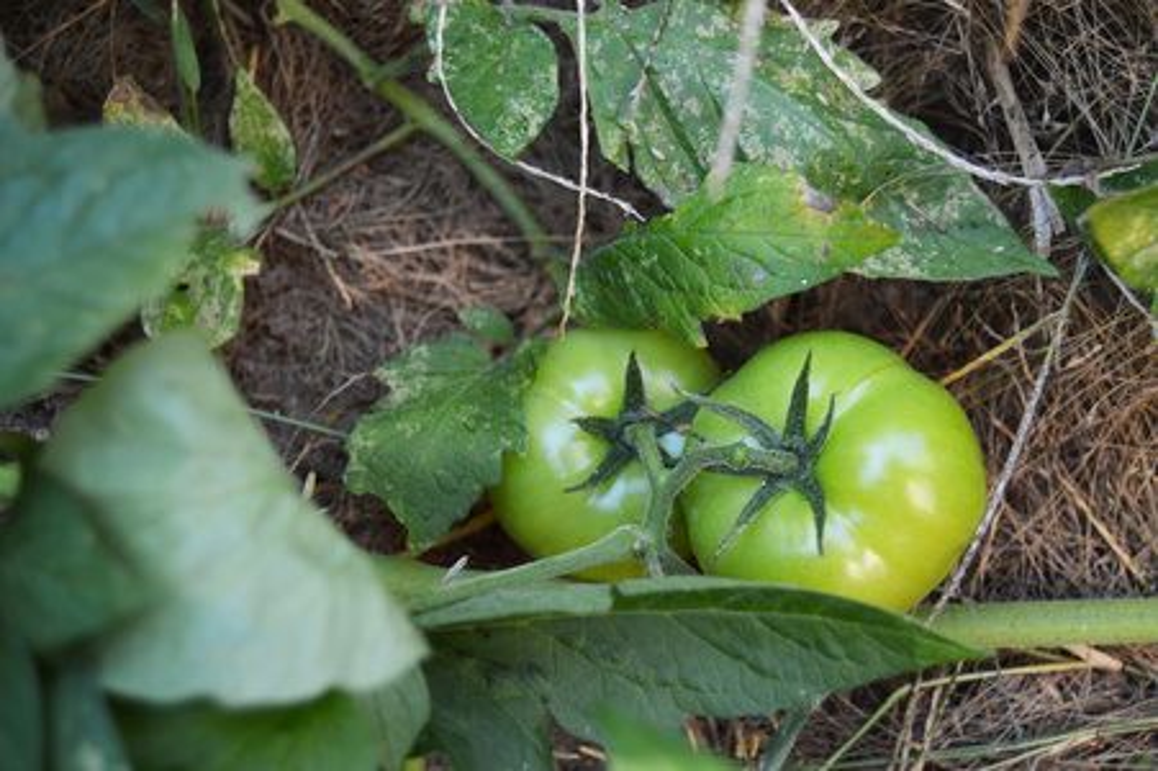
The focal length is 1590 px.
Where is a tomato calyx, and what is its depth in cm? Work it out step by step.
Location: (776, 445)
Edge pixels: (810, 355), (817, 551)
Span in pixels = sqrt((817 - 810)^2 + (551 - 355)^2) = 196 px
True span: about 4.9 cm
Distance = focal length * true span / span in pixels = 1590 * 4.9 / 196 = 39.8 cm
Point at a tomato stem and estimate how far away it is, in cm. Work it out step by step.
Location: (530, 571)
Edge pixels: (404, 605), (640, 535)
Span in pixels = sqrt((640 - 404)^2 + (605 - 535)^2) = 246 px
True span: about 5.8 cm
Distance = focal length * true span / span in pixels = 1590 * 5.8 / 246 = 37.5 cm
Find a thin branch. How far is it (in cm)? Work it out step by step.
Location: (1015, 451)
Edge pixels: (928, 623), (1087, 260)
Span in pixels = sqrt((1087 - 928)^2 + (623 - 260)^2) = 396 px
True span: about 10.9 cm
Distance = focal length * true span / span in pixels = 1590 * 10.9 / 396 = 43.8 cm
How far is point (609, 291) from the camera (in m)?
0.430
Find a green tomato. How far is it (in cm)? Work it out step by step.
Location: (858, 471)
Edge pixels: (697, 476), (984, 481)
Span in pixels = sqrt((984 - 697)^2 + (481 - 476)^2) = 287 px
True span: about 7.2 cm
Distance = focal length * true span / span in pixels = 1590 * 7.2 / 287 = 39.9 cm
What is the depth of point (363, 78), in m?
0.490
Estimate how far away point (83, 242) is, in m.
0.281
